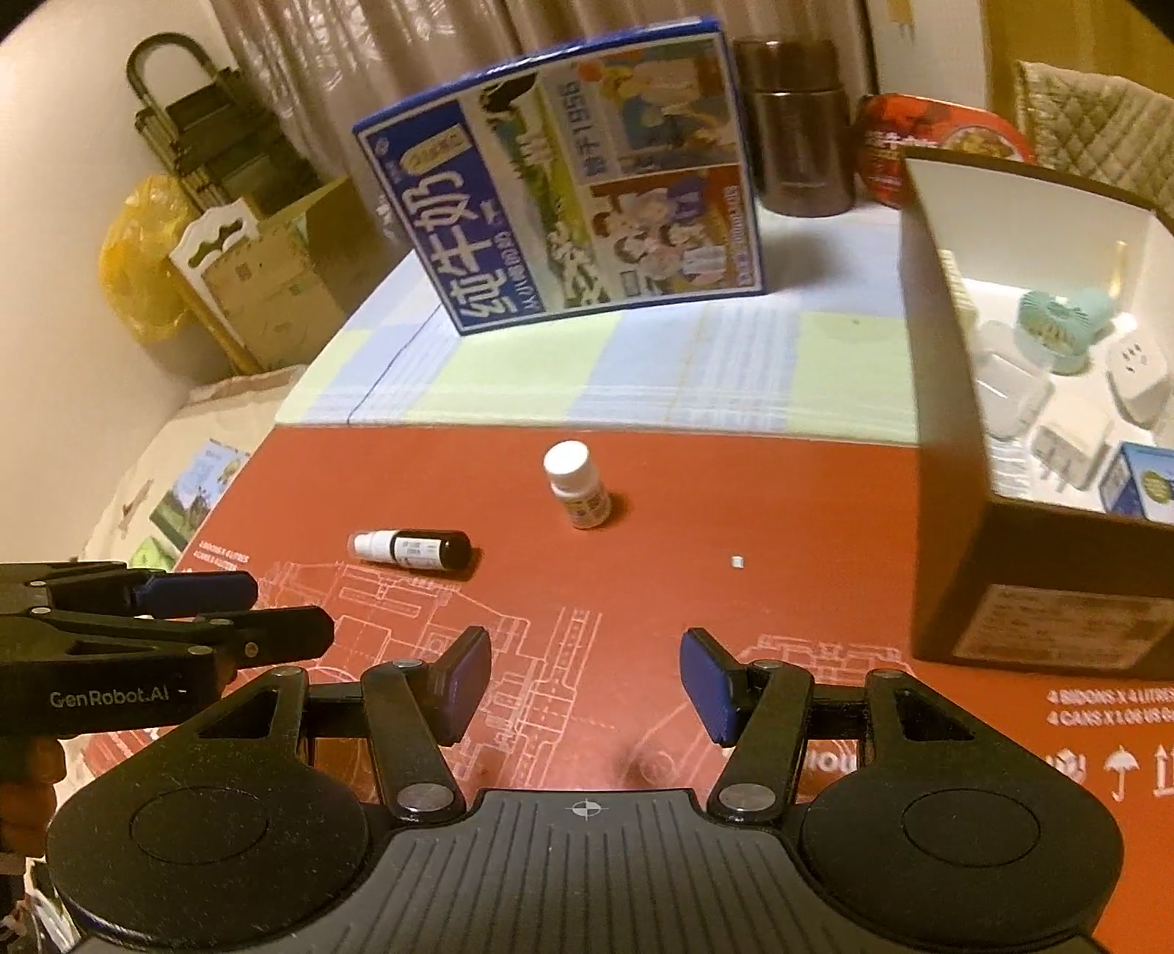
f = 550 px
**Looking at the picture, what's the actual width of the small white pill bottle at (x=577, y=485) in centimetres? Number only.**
2.7

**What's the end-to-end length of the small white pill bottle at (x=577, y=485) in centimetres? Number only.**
5.3

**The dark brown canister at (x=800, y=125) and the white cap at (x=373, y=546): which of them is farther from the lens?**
dark brown canister

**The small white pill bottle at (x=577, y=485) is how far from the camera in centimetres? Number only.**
28.8

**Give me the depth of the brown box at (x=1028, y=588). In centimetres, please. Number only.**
14.2

